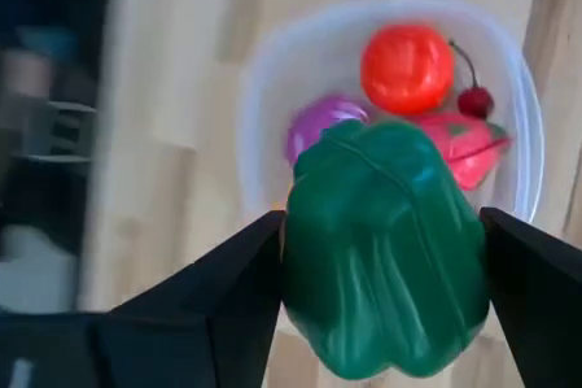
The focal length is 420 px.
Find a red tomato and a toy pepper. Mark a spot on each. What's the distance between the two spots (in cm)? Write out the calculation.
Red tomato: pixel (407, 72), depth: about 22.8 cm
Toy pepper: pixel (384, 283), depth: about 8.3 cm
Gap in the image plane: about 7.5 cm
Depth gap = 22.8 - 8.3 = 14.5 cm
Total distance = sqrt(gap in the image plane^2 + depth gap^2) = sqrt(7.5^2 + 14.5^2) = 16.3 cm
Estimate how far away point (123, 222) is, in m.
0.36
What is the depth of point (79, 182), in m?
0.38
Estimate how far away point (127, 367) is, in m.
0.04
